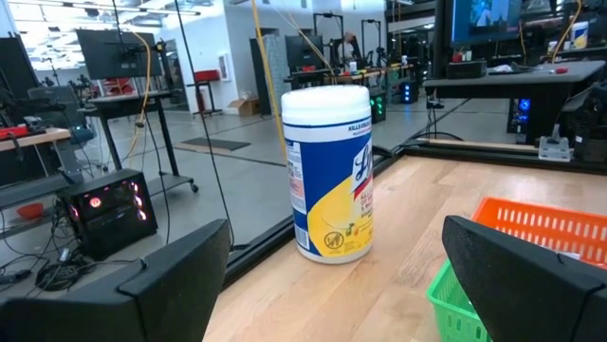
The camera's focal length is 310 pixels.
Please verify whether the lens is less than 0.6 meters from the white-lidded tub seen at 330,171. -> yes
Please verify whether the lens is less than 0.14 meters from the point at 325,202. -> no
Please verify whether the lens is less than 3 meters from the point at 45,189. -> yes
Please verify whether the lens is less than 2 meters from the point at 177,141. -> no
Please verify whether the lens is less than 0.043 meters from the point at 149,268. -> no
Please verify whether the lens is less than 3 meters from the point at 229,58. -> no
